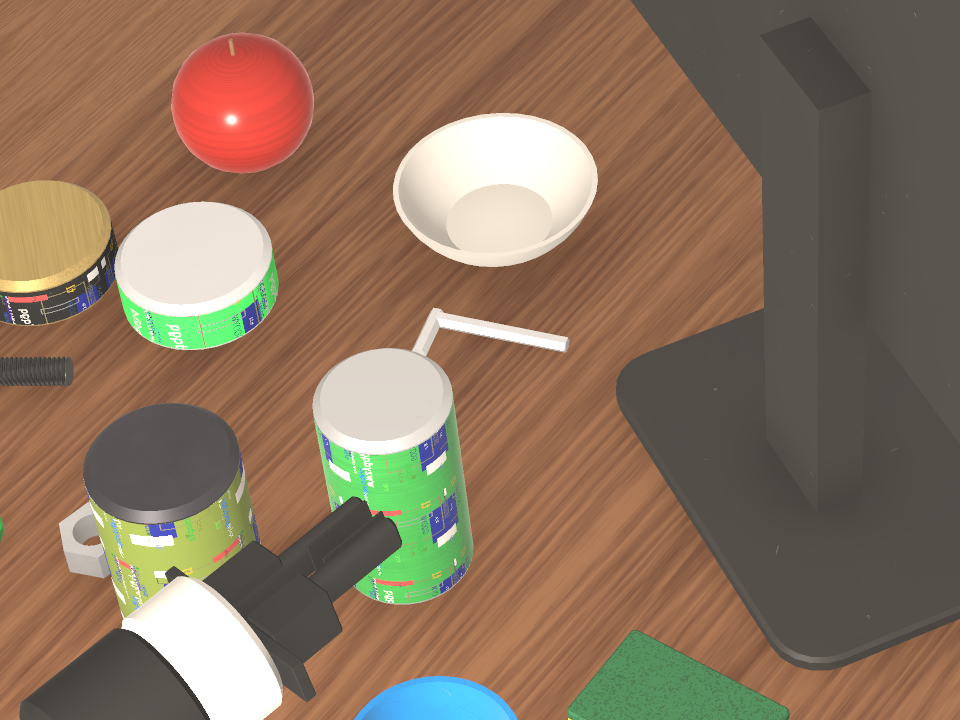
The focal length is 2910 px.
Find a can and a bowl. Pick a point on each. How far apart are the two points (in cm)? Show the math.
Can: at (167, 497), depth ≈ 134.1 cm
Bowl: at (495, 188), depth ≈ 161.2 cm
Offset in the image plane ≈ 22.0 cm
Depth offset = 161.2 - 134.1 = 27.1 cm
Straight-line distance = √(offset in the image plane² + depth offset²) = √(22.0² + 27.1²) = 34.9 cm
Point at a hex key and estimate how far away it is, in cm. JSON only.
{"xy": [486, 331], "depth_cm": 153.7}
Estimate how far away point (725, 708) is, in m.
1.34
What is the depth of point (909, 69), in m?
1.19
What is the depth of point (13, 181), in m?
2.75
